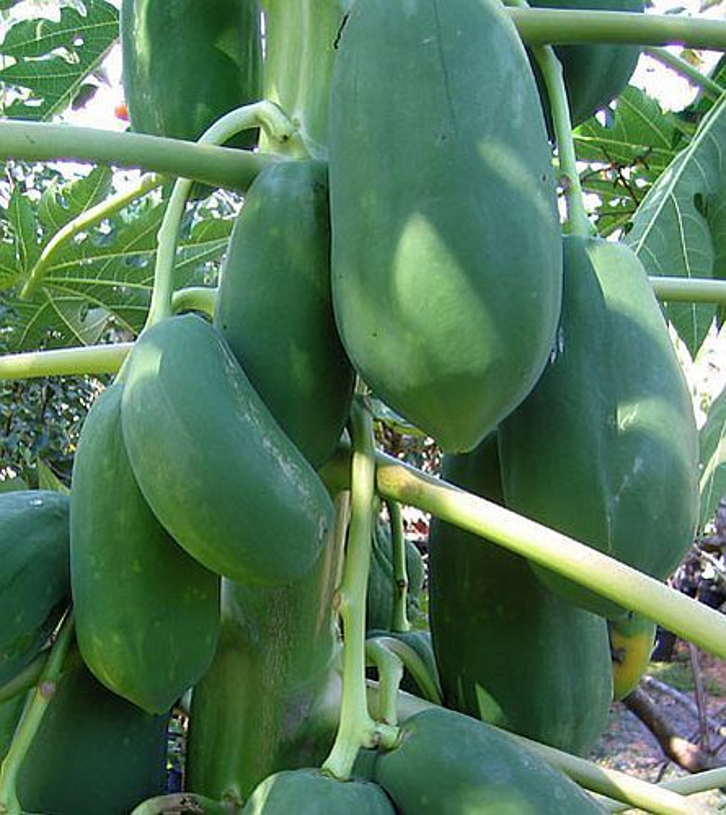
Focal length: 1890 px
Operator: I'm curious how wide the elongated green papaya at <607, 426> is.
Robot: About 0.13 metres, judging by the image.
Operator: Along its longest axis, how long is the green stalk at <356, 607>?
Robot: around 0.26 metres
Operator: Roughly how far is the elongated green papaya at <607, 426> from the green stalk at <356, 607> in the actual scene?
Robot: Roughly 0.21 metres in a straight line.
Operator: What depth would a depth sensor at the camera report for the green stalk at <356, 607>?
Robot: That's 1.27 metres.
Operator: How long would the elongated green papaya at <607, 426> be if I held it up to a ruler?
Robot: 0.25 metres, roughly.
